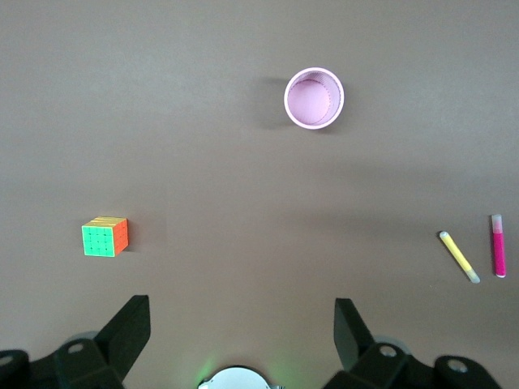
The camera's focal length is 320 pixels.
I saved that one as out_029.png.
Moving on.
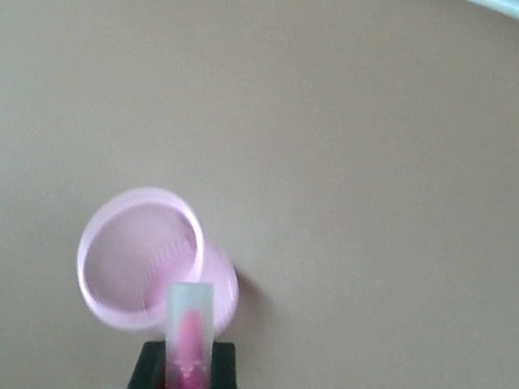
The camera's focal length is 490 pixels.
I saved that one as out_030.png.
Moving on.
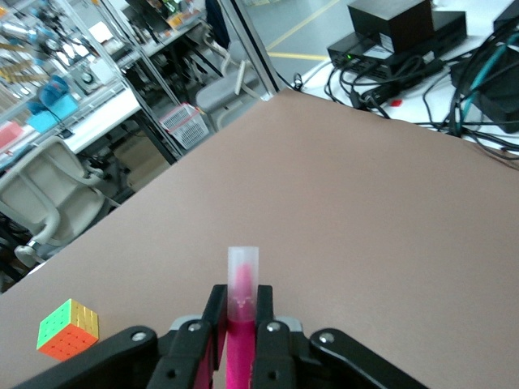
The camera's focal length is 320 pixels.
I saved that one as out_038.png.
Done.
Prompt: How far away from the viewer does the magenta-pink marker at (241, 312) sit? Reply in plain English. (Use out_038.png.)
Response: Depth: 0.147 m.

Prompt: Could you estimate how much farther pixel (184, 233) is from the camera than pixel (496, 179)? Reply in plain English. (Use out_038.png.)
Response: Estimated 0.228 m.

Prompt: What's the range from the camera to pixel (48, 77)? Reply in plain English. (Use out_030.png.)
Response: The depth is 0.534 m.

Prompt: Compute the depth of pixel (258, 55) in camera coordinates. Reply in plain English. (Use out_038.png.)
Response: The depth is 0.811 m.

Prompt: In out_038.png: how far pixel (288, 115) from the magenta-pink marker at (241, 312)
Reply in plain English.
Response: Close to 0.649 m.

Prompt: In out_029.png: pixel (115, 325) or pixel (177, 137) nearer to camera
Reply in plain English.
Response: Pixel (115, 325) is closer to the camera.

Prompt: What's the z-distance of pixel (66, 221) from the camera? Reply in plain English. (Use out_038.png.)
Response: It's about 1.634 m away.

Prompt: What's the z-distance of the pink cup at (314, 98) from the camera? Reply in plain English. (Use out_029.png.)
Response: Maybe 0.565 m.

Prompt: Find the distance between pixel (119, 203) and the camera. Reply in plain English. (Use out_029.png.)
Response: It's about 0.633 m away.

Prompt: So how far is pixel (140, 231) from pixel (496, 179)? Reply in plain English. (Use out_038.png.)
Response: My estimate is 0.638 m.

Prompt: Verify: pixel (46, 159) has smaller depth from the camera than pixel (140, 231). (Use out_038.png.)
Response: No.

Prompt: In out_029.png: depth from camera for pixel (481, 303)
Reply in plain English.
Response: Depth: 0.652 m.

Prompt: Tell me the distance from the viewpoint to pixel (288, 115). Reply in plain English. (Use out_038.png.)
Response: It's roughly 0.742 m from the lens.

